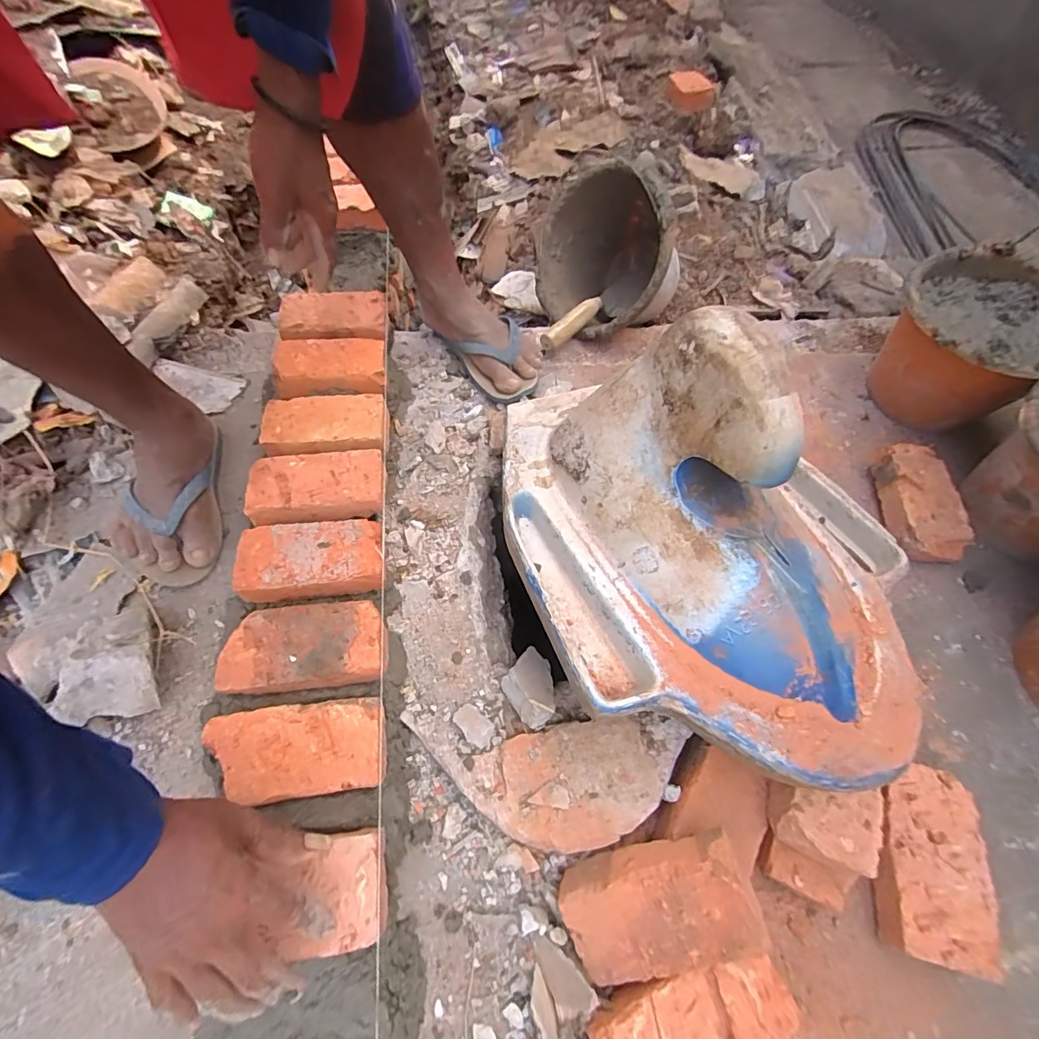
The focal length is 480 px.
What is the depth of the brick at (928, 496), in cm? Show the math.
Edge pixels: (893, 445), (950, 563)
Physical size ≈ 17.8 cm
Size in the image = √((950 − 893)² + (563 − 445)²) = 131 px
Distance from the camera = focal length × physical size / size in the image = 480 × 17.8 / 131 = 65.2 cm
